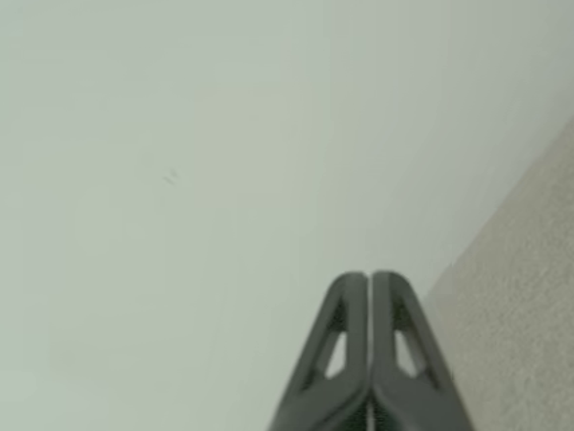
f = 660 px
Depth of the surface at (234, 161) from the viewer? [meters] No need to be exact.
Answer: 0.71 meters
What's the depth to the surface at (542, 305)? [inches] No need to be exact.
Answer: 13 inches
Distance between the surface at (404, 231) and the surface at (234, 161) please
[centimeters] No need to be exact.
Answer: 20 centimeters
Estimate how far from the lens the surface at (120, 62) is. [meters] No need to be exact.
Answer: 0.68 meters
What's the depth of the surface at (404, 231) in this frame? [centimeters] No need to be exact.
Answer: 71 centimeters
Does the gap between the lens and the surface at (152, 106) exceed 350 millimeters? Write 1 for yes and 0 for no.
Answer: 1
